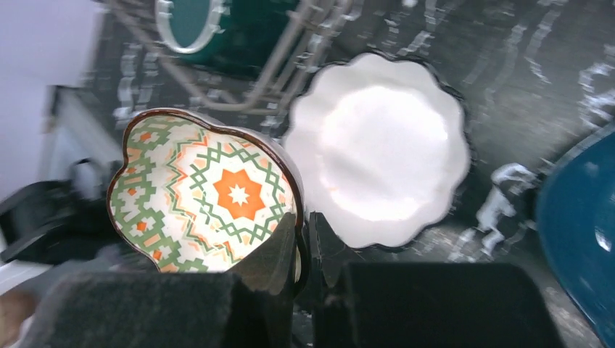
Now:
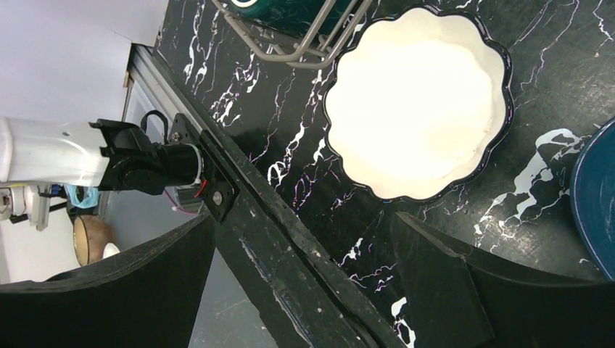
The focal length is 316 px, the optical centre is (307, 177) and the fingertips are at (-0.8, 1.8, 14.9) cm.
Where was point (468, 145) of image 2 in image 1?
[428, 184]
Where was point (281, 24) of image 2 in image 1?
[228, 69]
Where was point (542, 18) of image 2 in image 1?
[488, 63]
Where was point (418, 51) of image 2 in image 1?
[373, 94]
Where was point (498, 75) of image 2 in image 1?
[454, 117]
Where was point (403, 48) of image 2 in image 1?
[358, 91]
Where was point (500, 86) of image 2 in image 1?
[457, 128]
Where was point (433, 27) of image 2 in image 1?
[386, 72]
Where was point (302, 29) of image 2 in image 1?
[252, 72]
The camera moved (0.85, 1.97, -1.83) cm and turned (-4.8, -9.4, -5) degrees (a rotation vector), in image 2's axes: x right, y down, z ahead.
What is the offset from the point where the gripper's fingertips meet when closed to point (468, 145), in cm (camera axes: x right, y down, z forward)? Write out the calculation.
In image 1: (428, 184)
Lens distortion: small
Without the rotation = (428, 184) rotated by (4.8, 9.4, 5) degrees = (492, 171)
Disparity in y = 171 - 145 = 26 px
Pixels from centre = 171 - 177 = -6 px
Depth = (focal length · move down - pixels from centre · move ahead) / disparity = (316 · 1.97 - (-6) · (-1.83)) / 26 = (622.52 - 10.98) / 26 = 611.54 / 26 = 23.5 cm
Right of the camera = (x - centre x) · depth / focal length = (468 - 307) · 23.5 / 316 = 12.0 cm
Down from the camera = (y - centre y) · depth / focal length = (145 - 177) · 23.5 / 316 = -2.4 cm
Offset = (right, down, depth) - fingertips = (12.0, -2.4, 23.5) - (-0.8, 1.8, 14.9) = (12.8, -4.2, 8.6) cm
Between the fingers? no
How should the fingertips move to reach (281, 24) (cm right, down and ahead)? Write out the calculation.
In image 1: (228, 69)
Lens distortion: small, but the point shifts too little to triangulate reliably
Depth ≈ 27.8 cm
Right of the camera = (x - centre x) · depth / focal length = (281 - 307) · 27.8 / 316 = -2.3 cm
Down from the camera = (y - centre y) · depth / focal length = (24 - 177) · 27.8 / 316 = -13.5 cm
Offset = (right, down, depth) - fingertips = (-2.3, -13.5, 27.8) - (-0.8, 1.8, 14.9) = (-1.5, -15.3, 12.9) cm
Between the fingers? no
